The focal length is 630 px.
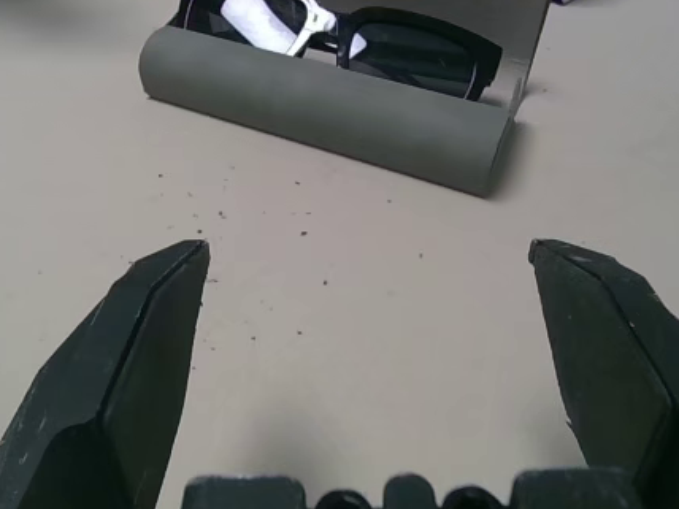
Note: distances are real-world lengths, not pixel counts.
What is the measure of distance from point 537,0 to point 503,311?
136mm

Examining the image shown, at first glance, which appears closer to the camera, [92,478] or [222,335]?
[92,478]

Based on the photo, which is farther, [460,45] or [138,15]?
[138,15]

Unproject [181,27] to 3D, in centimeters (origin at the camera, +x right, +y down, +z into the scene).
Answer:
(-6.7, -9.7, 25.7)

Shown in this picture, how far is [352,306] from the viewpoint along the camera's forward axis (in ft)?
0.62

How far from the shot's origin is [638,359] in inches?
3.47

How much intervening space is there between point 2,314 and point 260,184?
0.10m

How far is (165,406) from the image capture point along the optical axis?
0.10m

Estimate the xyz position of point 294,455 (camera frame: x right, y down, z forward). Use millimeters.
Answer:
(-11, 49, 156)

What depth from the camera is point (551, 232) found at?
21.9 cm

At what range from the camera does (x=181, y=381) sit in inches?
4.25

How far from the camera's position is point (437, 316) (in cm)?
19.0

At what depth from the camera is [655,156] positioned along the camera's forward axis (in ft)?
0.83

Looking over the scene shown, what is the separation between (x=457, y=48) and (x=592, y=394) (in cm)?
18.2

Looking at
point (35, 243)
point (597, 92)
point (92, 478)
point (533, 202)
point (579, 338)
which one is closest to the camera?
point (92, 478)

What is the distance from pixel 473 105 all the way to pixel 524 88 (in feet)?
0.24

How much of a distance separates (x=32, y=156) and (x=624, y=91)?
0.26 m

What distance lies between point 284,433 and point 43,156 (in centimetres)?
14.3

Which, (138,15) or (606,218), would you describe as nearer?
(606,218)

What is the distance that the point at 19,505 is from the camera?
0.215 feet

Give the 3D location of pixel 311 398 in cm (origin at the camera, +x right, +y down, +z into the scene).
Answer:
(-0.7, 3.8, 16.7)

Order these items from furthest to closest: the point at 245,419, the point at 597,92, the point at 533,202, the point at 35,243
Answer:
the point at 597,92, the point at 533,202, the point at 35,243, the point at 245,419

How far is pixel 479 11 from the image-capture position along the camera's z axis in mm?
263
